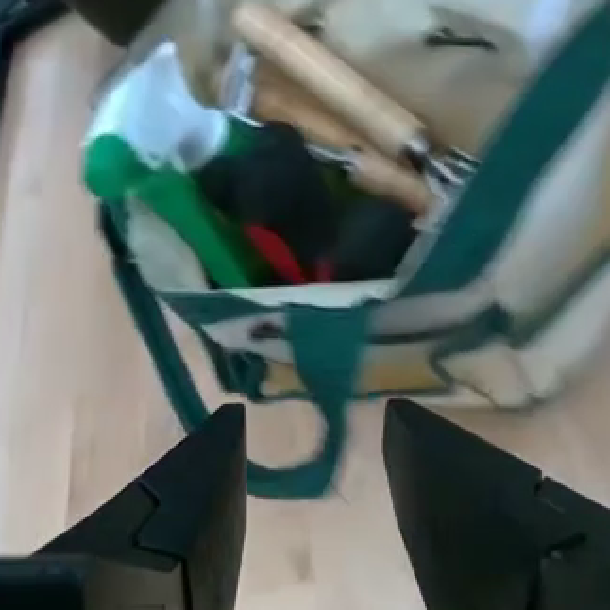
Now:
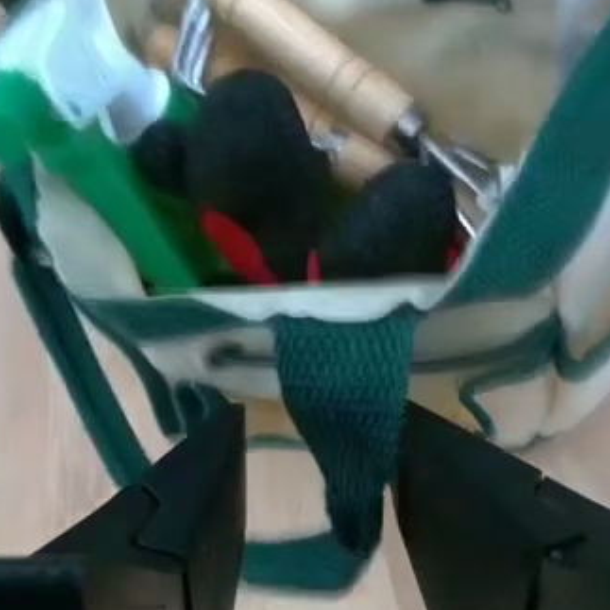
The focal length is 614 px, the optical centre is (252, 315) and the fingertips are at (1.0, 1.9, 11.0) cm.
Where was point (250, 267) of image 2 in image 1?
[282, 261]
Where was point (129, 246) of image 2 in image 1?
[195, 249]
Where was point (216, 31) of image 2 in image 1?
[264, 70]
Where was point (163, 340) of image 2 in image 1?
[212, 324]
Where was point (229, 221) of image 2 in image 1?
[267, 231]
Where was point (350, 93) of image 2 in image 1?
[369, 121]
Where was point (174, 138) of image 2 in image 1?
[227, 171]
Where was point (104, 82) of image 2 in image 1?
[175, 129]
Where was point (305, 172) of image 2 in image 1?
[319, 195]
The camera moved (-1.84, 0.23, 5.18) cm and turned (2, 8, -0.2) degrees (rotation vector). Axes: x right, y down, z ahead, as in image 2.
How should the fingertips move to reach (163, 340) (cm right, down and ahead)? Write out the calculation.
Same point in image 1: (212, 324)
Lens distortion: small
Corrected for the turn = (212, 324) rotated by (-2, -8, 0.2) degrees = (124, 346)
Shift in x = 124 - 163 = -39 px
Pixels from centre = 124 - 252 = -128 px
Depth = (focal length * move right - pixels from centre * move ahead) / shift = (614 * (-1.84) - (-128) * 5.18) / (-39) = (-1129.76 - (-663.04)) / (-39) = -466.72 / (-39) = 12.0 cm
Right of the camera = (x - centre x) * depth / focal length = (163 - 252) * 12.0 / 614 = -1.7 cm
Down from the camera = (y - centre y) * depth / focal length = (340 - 315) * 12.0 / 614 = 0.5 cm
Offset = (right, down, depth) - fingertips = (-1.7, 0.5, 12.0) - (1.0, 1.9, 11.0) = (-2.7, -1.4, 1.0) cm
If I closed now, would that point be between the fingertips? maybe
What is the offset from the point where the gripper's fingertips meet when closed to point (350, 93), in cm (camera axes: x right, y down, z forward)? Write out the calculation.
Same point in image 1: (369, 121)
Lens distortion: small
Corrected for the turn = (369, 121) rotated by (-2, -8, 0.2) degrees = (282, 148)
Shift in x = 282 - 350 = -68 px
Pixels from centre = 282 - 252 = 30 px
Depth = (focal length * move right - pixels from centre * move ahead) / shift = (614 * (-1.84) - 30 * 5.18) / (-68) = (-1129.76 - 155.4) / (-68) = -1285.16 / (-68) = 18.9 cm
Right of the camera = (x - centre x) * depth / focal length = (350 - 252) * 18.9 / 614 = 3.0 cm
Down from the camera = (y - centre y) * depth / focal length = (93 - 315) * 18.9 / 614 = -6.8 cm
Offset = (right, down, depth) - fingertips = (3.0, -6.8, 18.9) - (1.0, 1.9, 11.0) = (2.0, -8.7, 7.9) cm
If I closed now, would that point be between the fingertips? no
